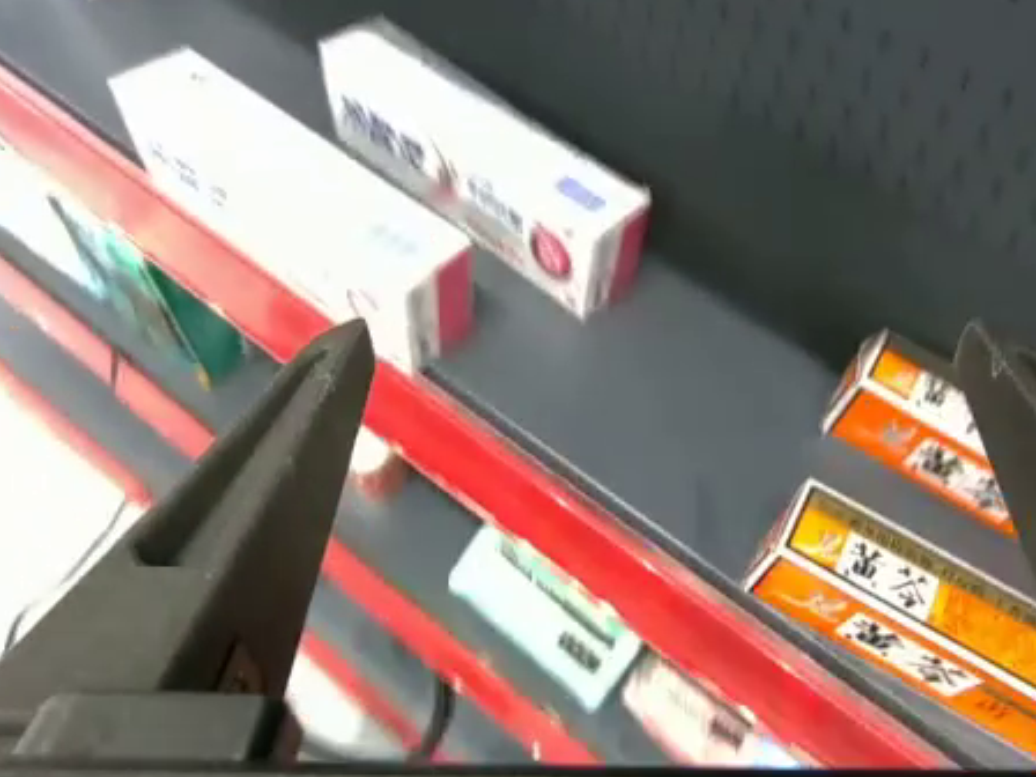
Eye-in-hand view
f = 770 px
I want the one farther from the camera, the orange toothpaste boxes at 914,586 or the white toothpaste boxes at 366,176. The white toothpaste boxes.
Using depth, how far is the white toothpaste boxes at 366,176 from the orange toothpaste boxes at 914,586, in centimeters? Roughly 28.2 centimeters.
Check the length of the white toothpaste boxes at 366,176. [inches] Roughly 8.0 inches.
